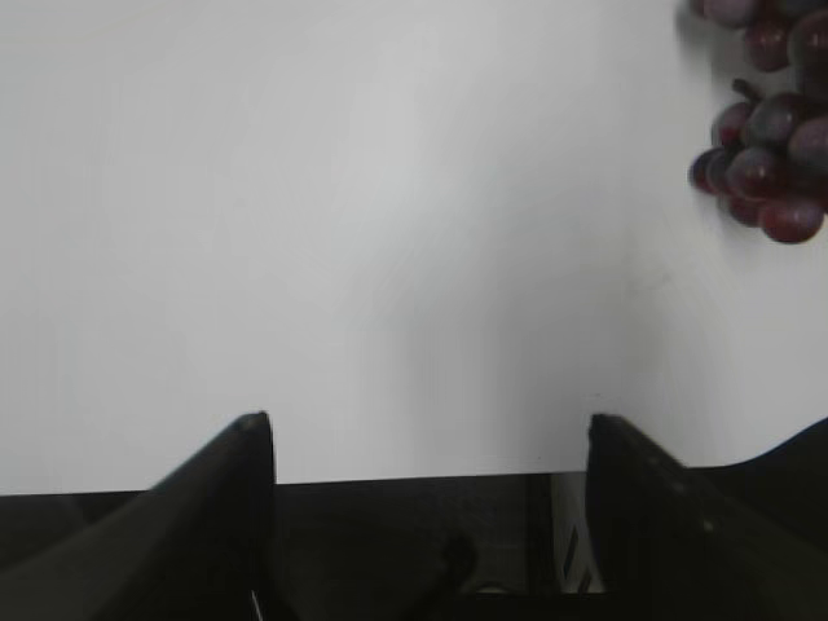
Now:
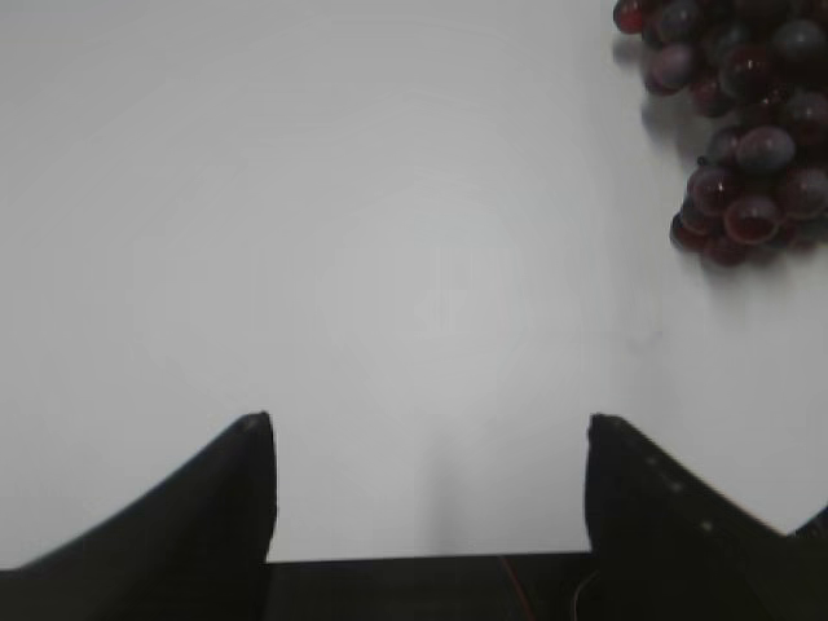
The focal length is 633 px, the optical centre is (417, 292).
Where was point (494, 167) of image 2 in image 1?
[493, 90]
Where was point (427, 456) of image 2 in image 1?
[423, 400]
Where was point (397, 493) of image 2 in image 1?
[395, 433]
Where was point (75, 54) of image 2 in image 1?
out of view
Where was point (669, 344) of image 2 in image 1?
[672, 291]
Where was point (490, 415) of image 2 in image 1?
[485, 364]
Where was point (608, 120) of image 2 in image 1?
[634, 25]
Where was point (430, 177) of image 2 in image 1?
[416, 104]
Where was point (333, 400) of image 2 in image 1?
[325, 352]
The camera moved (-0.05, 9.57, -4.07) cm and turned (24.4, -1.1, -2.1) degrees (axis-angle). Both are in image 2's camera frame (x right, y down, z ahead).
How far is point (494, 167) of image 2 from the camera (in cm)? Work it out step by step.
Match in image 1: (493, 90)
Lens distortion: small
Corrected for the turn = (493, 90) rotated by (-24.4, 1.1, 2.1) degrees = (504, 369)
Disparity in y = 369 - 167 = 202 px
Pixels from centre = 369 - 292 = 77 px
Depth = (focal length · move down - pixels from centre · move ahead) / disparity = (633 · 9.57 - 77 · (-4.07)) / 202 = (6057.81 - (-313.39)) / 202 = 6371.2 / 202 = 31.5 cm
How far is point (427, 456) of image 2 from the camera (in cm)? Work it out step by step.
Match in image 1: (423, 400)
Lens distortion: small
Corrected for the turn = (423, 400) rotated by (-24.4, 1.1, 2.1) degrees = (427, 721)
Disparity in y = 721 - 456 = 265 px
Pixels from centre = 721 - 292 = 429 px
Depth = (focal length · move down - pixels from centre · move ahead) / disparity = (633 · 9.57 - 429 · (-4.07)) / 265 = (6057.81 - (-1746.03)) / 265 = 7803.84 / 265 = 29.4 cm
